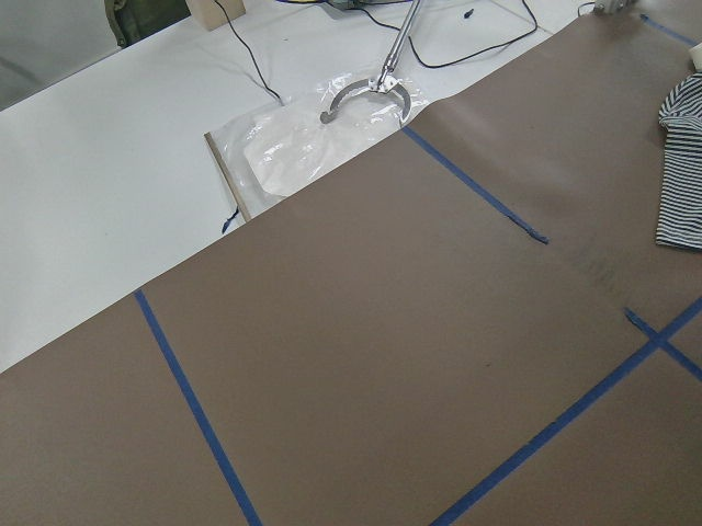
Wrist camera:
the spot at (417, 502) depth (from camera) (centimetres): 44.4
the spot at (372, 27) depth (centimetres): 100.6
camera range to the spot at (614, 467) (centimetres): 43.7
